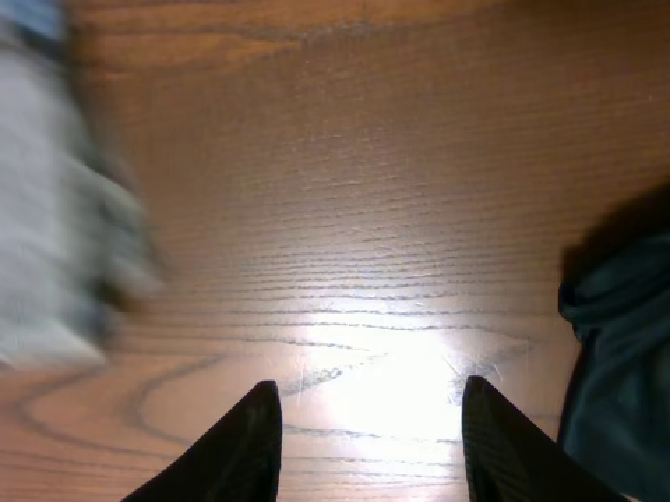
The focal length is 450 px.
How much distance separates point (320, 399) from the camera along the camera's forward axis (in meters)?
0.298

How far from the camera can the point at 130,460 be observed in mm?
349

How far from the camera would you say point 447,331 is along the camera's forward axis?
0.265m

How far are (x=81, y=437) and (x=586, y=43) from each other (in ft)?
1.377

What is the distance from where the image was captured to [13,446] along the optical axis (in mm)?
373

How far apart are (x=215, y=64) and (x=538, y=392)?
0.265 m

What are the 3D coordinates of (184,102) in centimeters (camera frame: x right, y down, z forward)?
(-8.5, -8.5, 26.3)

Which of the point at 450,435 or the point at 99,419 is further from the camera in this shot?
the point at 99,419

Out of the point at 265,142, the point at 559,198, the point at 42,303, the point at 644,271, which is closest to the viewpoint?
the point at 644,271

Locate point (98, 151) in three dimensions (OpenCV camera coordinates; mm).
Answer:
(-142, -60, 284)

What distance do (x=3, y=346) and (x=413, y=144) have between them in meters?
0.326

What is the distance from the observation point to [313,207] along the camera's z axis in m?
0.263

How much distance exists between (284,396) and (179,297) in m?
0.094

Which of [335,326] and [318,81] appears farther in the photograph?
[335,326]

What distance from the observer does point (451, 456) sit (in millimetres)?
287

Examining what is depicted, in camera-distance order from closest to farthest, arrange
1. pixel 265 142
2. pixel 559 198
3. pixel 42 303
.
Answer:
pixel 559 198 < pixel 265 142 < pixel 42 303

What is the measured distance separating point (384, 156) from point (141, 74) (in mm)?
147

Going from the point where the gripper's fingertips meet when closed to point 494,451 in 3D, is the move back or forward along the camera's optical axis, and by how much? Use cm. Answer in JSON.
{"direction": "back", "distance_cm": 2.4}

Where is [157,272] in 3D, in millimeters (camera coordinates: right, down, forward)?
(-113, 14, 298)

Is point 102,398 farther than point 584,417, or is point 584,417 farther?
point 102,398

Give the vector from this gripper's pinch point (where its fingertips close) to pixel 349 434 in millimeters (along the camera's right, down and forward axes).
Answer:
(3, 87, 205)

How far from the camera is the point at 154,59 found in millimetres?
260

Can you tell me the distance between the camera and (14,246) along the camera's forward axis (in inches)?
12.49

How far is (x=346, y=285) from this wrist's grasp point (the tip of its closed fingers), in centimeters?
17.8

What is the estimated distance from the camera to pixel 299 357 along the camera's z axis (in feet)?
0.960

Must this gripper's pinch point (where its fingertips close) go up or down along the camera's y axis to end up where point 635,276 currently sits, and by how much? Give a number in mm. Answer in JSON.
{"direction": "up", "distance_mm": 22}

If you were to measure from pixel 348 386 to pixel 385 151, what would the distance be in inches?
5.90
